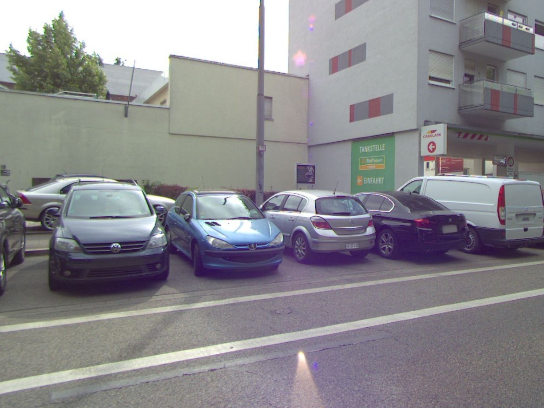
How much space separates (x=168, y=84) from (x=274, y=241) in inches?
663

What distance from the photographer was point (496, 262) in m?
8.94

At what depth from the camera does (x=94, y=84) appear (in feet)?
106

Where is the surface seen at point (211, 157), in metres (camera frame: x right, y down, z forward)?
(-3.25, -2.42, 23.94)

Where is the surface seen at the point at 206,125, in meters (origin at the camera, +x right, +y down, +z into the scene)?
(-3.47, -4.05, 23.70)

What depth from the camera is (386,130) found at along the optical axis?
1985cm

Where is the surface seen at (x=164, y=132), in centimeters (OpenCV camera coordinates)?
(-545, -351, 2285)

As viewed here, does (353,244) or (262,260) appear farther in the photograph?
(353,244)

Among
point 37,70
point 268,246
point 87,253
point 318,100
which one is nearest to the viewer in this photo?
point 87,253

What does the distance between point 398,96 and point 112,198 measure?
13.7m

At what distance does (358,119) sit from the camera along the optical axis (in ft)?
70.6

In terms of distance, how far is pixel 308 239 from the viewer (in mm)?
8906

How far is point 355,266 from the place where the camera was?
8.54 m

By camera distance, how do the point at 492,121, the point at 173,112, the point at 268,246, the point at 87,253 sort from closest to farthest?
the point at 87,253 < the point at 268,246 < the point at 492,121 < the point at 173,112

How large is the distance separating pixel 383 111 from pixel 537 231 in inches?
412

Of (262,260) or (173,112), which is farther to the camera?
(173,112)

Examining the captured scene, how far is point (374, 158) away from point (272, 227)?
1360 cm

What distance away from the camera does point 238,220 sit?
8.10 meters

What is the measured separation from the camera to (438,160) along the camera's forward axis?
40213mm

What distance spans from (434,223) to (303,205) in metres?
2.86

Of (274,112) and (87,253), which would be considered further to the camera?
(274,112)

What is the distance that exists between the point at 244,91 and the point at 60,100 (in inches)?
357

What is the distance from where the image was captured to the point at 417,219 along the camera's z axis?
9.13 m
